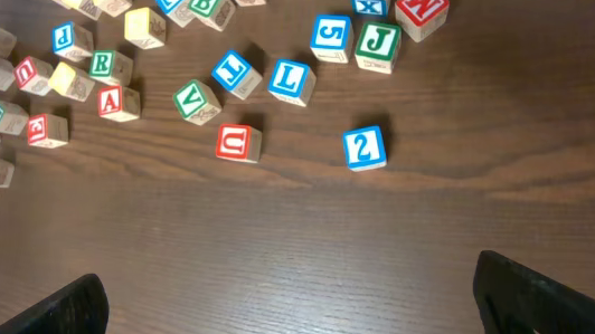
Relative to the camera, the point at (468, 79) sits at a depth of 11.8 inches.
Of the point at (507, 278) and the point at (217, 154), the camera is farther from the point at (217, 154).
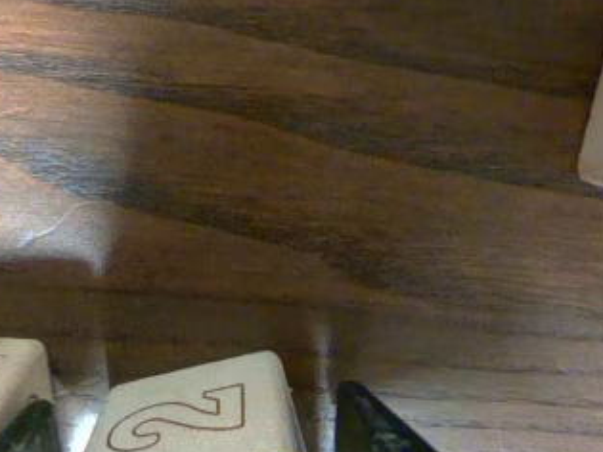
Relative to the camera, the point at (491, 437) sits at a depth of 4.3 inches.
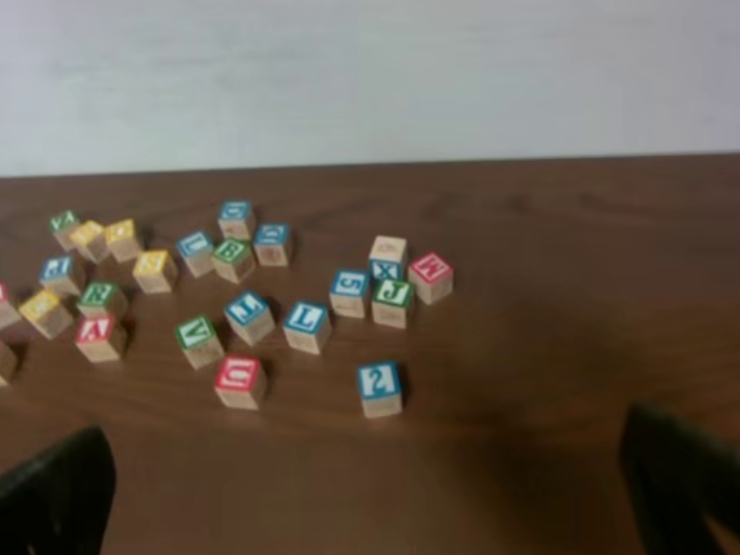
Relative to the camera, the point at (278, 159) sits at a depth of 24.5 inches.
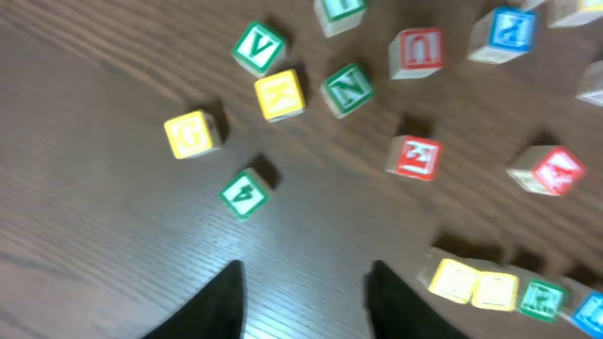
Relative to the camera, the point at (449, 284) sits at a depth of 9.4 inches.
